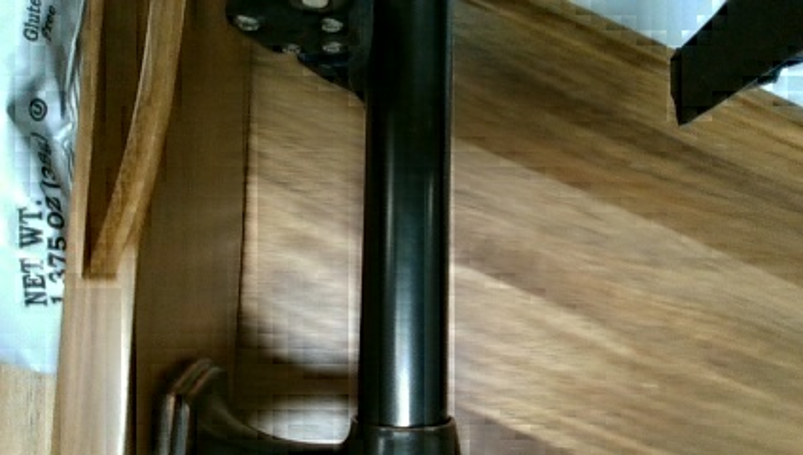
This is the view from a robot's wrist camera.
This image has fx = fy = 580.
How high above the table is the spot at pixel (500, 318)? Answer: 0.0 in
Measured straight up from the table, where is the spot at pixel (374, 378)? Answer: 2.8 in
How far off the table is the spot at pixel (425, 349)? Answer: 2.9 in
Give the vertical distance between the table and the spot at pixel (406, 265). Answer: 2.9 in
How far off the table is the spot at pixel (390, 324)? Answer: 2.9 in
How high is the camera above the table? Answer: 8.1 in
